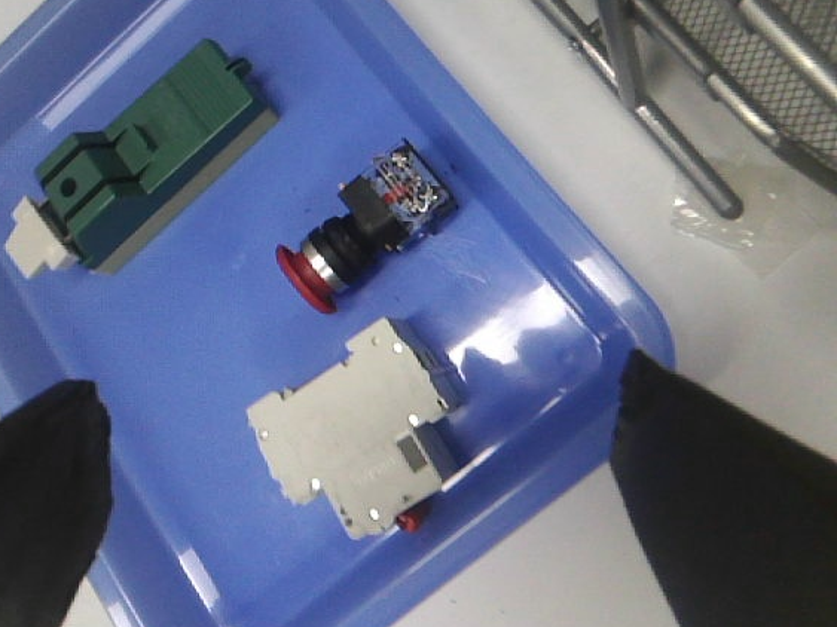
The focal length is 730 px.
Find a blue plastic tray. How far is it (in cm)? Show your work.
Position in the image: (198, 329)
Endpoints: (9, 41), (469, 562)
Apparent span = √((469 − 9)² + (562 − 41)²) = 695 px
True span ≈ 30.8 cm
Depth = focal length × true span ÷ apparent span = 730 × 30.8 ÷ 695 = 32.4 cm
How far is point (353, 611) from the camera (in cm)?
28.1
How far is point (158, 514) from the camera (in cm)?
33.6
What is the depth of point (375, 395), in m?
0.277
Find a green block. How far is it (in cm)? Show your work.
Position in the image: (115, 183)
Endpoints: (121, 114), (195, 196)
Apparent span = √((195 − 121)² + (196 − 114)²) = 110 px
True span ≈ 4.7 cm
Depth = focal length × true span ÷ apparent span = 730 × 4.7 ÷ 110 = 31.2 cm
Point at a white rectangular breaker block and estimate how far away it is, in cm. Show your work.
Position in the image: (353, 437)
Endpoints: (284, 491), (453, 377)
Apparent span = √((453 − 284)² + (491 − 377)²) = 204 px
True span ≈ 8.0 cm
Depth = focal length × true span ÷ apparent span = 730 × 8.0 ÷ 204 = 28.6 cm
